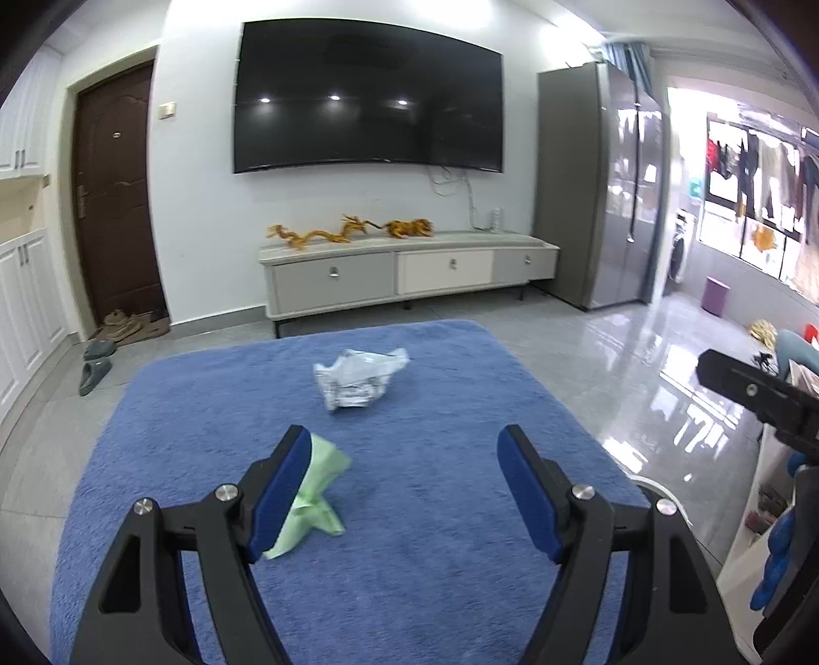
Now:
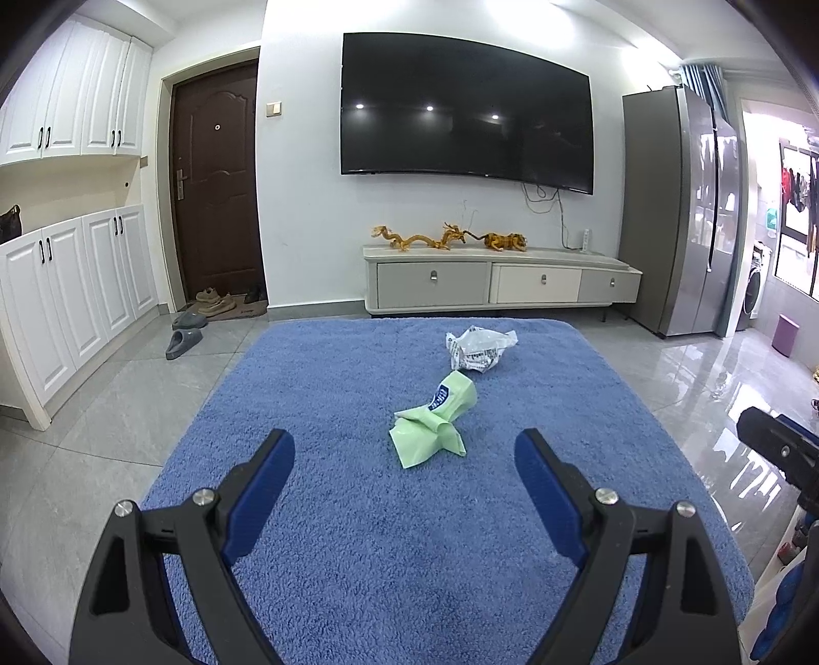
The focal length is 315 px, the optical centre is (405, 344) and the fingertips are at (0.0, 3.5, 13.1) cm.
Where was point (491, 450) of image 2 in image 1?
[375, 523]
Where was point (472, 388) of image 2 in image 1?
[335, 452]
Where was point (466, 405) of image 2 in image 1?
[334, 473]
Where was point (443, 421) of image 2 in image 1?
[303, 503]
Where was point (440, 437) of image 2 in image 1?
[305, 519]
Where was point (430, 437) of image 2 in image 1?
[293, 521]
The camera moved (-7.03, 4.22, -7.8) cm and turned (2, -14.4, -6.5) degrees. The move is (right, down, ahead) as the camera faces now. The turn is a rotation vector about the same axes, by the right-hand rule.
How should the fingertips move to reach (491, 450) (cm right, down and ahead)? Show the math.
Match in image 1: (375, 523)
Lens distortion: too large to triangulate
Estimated depth ≈ 29.1 cm
Right of the camera ≈ 8.5 cm
Down from the camera ≈ 10.5 cm
Offset = (right, down, depth) - fingertips = (8.5, 10.5, 29.1) - (0.0, 3.5, 13.1) = (8.5, 7.0, 16.0) cm
Between the fingers? no
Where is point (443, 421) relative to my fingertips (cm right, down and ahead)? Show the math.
Match in image 1: (303, 503)
Lens distortion: too large to triangulate
Estimated depth ≈ 28.0 cm
Right of the camera ≈ 3.4 cm
Down from the camera ≈ 7.0 cm
Offset = (right, down, depth) - fingertips = (3.4, 7.0, 28.0) - (0.0, 3.5, 13.1) = (3.4, 3.5, 14.9) cm
Between the fingers? no
